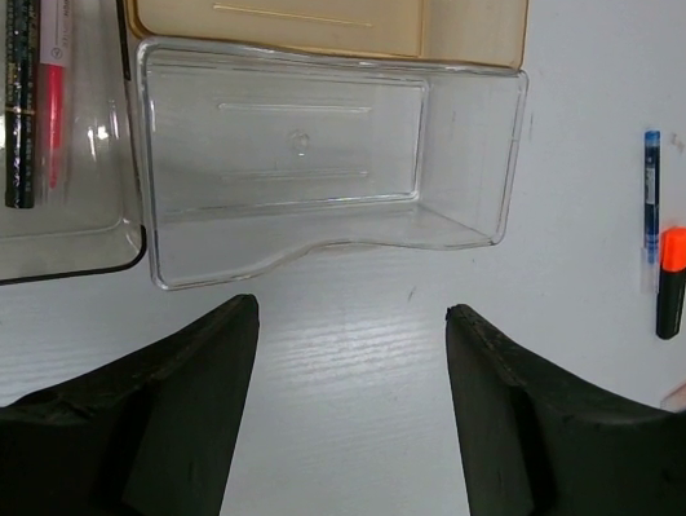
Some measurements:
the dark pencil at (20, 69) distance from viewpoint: 188 mm
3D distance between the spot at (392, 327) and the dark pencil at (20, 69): 219 mm
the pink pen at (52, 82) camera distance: 194 mm
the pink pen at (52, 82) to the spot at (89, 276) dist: 79 mm
